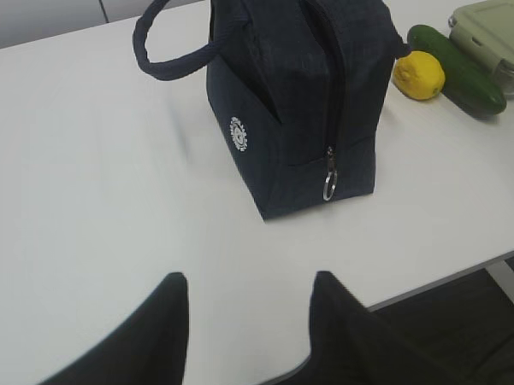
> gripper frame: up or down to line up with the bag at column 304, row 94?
The gripper should go up.
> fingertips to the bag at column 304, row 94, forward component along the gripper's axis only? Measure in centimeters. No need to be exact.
22 cm more.
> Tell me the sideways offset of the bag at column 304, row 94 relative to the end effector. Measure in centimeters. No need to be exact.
Should be 4 cm to the right.
